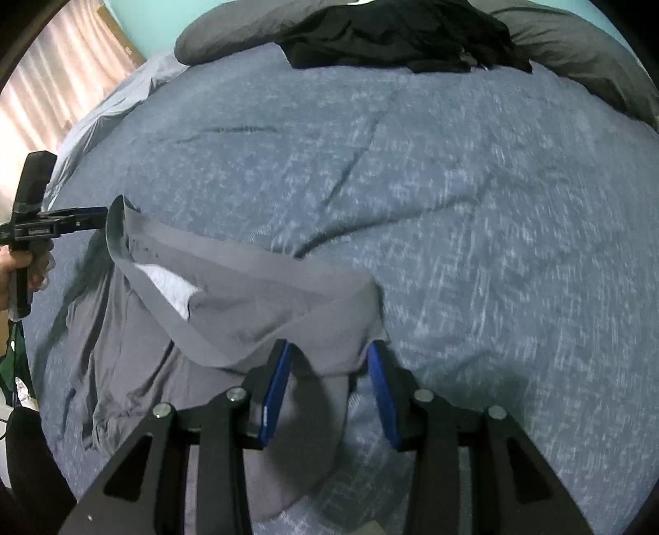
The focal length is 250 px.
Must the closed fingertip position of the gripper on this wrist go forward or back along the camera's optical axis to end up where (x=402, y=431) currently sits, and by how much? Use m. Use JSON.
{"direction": "back", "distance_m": 0.064}

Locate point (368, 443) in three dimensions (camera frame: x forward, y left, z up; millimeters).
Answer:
(115, -21, -86)

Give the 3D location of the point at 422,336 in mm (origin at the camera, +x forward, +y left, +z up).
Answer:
(132, -52, -29)

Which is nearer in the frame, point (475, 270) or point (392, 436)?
point (392, 436)

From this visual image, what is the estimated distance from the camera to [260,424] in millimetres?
68

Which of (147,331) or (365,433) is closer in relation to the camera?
(365,433)

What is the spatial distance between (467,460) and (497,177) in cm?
20.6

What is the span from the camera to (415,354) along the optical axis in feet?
0.422

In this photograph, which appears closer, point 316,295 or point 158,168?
point 316,295

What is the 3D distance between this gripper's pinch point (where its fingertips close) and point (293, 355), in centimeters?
2.4

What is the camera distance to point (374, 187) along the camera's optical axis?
0.588 feet

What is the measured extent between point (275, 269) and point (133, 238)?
197 millimetres

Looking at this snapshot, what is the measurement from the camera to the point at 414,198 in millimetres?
168

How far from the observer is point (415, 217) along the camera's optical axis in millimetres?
163

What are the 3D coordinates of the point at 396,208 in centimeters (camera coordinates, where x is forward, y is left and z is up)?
(16.8, -4.7, 5.2)

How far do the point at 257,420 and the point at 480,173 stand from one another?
0.726 ft

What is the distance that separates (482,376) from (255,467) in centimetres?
14.2

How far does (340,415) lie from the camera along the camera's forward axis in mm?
123

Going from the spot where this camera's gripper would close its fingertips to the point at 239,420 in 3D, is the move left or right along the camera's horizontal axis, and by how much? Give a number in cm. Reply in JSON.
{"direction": "left", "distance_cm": 3.0}

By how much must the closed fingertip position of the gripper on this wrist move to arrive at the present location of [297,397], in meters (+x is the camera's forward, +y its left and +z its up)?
(0.002, 0.019, -0.028)

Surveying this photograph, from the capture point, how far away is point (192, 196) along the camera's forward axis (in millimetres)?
224

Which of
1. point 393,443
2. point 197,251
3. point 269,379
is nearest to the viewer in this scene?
point 393,443

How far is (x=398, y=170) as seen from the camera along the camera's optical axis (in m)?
0.183

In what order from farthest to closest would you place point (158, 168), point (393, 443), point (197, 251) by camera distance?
point (158, 168) > point (197, 251) > point (393, 443)

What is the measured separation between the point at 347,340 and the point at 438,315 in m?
0.054

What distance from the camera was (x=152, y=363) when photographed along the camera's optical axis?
16.0cm

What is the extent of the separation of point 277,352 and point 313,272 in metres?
0.062
